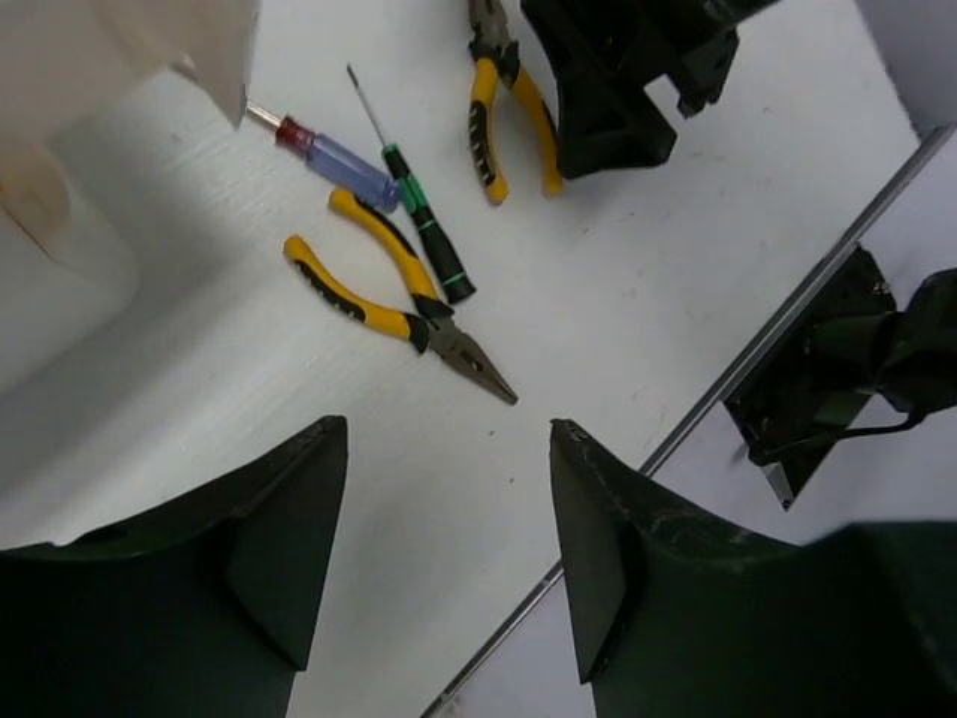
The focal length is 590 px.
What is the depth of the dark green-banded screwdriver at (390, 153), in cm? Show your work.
Real size: about 14.8 cm
Opposite edges: (347, 65), (463, 298)
Size in the image = sqrt((463 - 347)^2 + (298 - 65)^2) = 260 px
Depth = focal length * real size / size in the image = 590 * 14.8 / 260 = 33.6 cm
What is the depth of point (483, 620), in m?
0.377
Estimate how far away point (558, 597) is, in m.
0.396
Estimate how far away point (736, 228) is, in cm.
45.1
